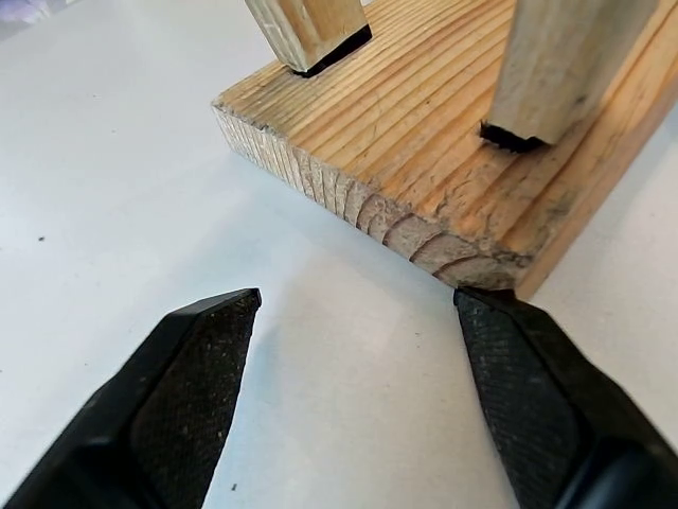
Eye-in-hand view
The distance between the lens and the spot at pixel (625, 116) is 0.097 meters.
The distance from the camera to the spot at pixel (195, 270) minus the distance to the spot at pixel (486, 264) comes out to 0.039 meters.
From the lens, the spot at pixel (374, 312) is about 0.106 meters away.
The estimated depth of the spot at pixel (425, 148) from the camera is 0.109 meters.
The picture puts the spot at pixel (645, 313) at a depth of 0.092 meters.
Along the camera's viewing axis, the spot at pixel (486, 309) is 0.079 meters out.
